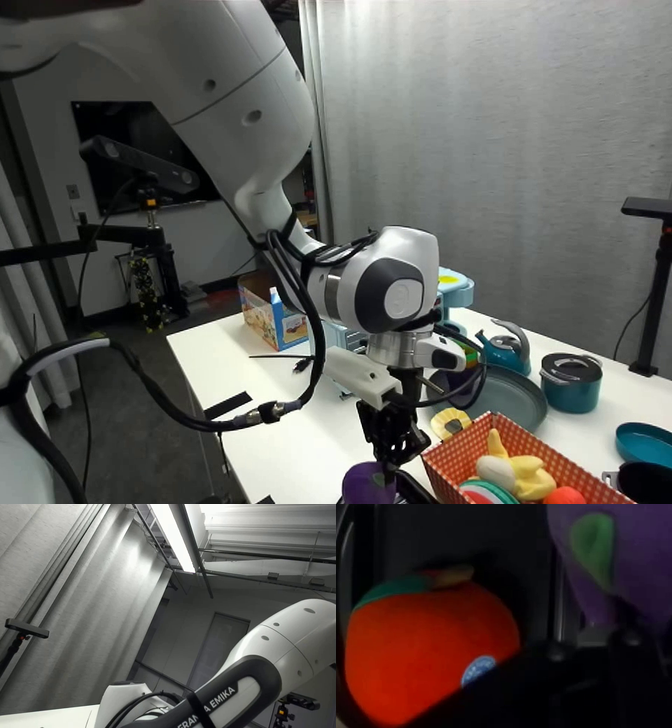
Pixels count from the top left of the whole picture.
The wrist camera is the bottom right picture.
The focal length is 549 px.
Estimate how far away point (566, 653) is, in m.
0.12
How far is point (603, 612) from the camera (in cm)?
15.3
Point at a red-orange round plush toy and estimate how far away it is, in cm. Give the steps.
Position in the image: (423, 649)
Edges: (346, 683), (490, 592)
Apparent span = sqrt((490 - 346)**2 + (683 - 592)**2) = 170 px
Real span ~ 7.8 cm
Depth = focal length * real span / apparent span = 549 * 7.8 / 170 = 25.2 cm
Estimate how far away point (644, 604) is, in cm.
14.4
